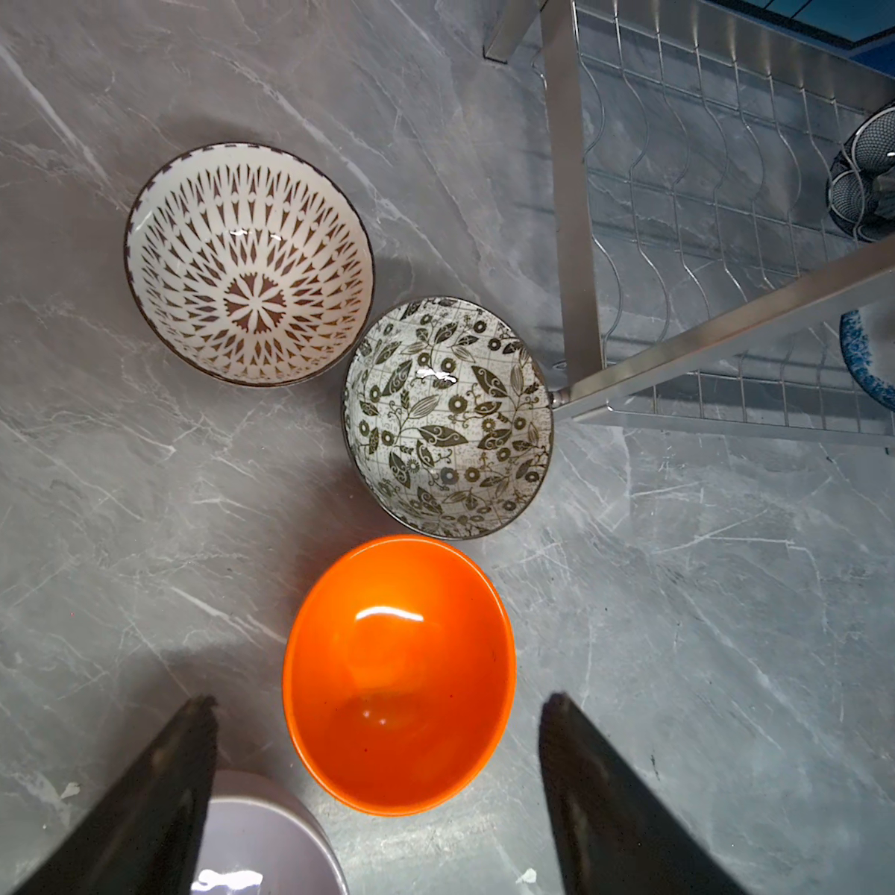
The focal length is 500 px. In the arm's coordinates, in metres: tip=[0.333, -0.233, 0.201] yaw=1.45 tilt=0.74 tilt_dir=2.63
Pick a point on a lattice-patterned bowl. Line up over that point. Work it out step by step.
Lattice-patterned bowl: pixel (248, 263)
Spot straight below the gripper: (269, 613)
Error right in the image ≈ -0.019 m
Error up in the image ≈ 0.175 m
Image right, in the arm's axes = (cos(yaw), sin(yaw)) = (cos(1.45), sin(1.45)) = (0.121, 0.993)
Image up, in the arm's axes = (-sin(yaw), cos(yaw)) = (-0.993, 0.121)
Move = error right * image right + error up * image up = -0.019 * (0.121, 0.993) + 0.175 * (-0.993, 0.121) = (-0.176, 0.002) m
New position = tip + move = (0.333, -0.233) + (-0.176, 0.002) = (0.157, -0.231) m
Length of the move = sqrt((-0.176)^2 + 0.002^2) = 0.176 m
Lined up before moving (within 0.02 m)? 0.176 >= 0.02, so no
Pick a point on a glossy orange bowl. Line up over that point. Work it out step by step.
Glossy orange bowl: pixel (398, 674)
Spot straight below the gripper: (269, 613)
Error right in the image ≈ 0.067 m
Error up in the image ≈ -0.030 m
Image right, in the arm's axes = (cos(yaw), sin(yaw)) = (cos(1.45), sin(1.45)) = (0.121, 0.993)
Image up, in the arm's axes = (-sin(yaw), cos(yaw)) = (-0.993, 0.121)
Move = error right * image right + error up * image up = 0.067 * (0.121, 0.993) + (-0.030) * (-0.993, 0.121) = (0.038, 0.063) m
New position = tip + move = (0.333, -0.233) + (0.038, 0.063) = (0.371, -0.170) m
Length of the move = sqrt(0.038^2 + 0.063^2) = 0.074 m
Lined up before moving (within 0.02 m)? 0.074 >= 0.02, so no
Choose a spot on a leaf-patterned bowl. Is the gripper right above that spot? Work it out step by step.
Leaf-patterned bowl: pixel (447, 418)
Spot straight below the gripper: (269, 613)
Error right in the image ≈ 0.100 m
Error up in the image ≈ 0.103 m
Image right, in the arm's axes = (cos(yaw), sin(yaw)) = (cos(1.45), sin(1.45)) = (0.121, 0.993)
Image up, in the arm's axes = (-sin(yaw), cos(yaw)) = (-0.993, 0.121)
Move = error right * image right + error up * image up = 0.100 * (0.121, 0.993) + 0.103 * (-0.993, 0.121) = (-0.090, 0.112) m
New position = tip + move = (0.333, -0.233) + (-0.090, 0.112) = (0.243, -0.121) m
Length of the move = sqrt((-0.090)^2 + 0.112^2) = 0.144 m
Lined up (within 0.02 m)? 0.144 >= 0.02, so no
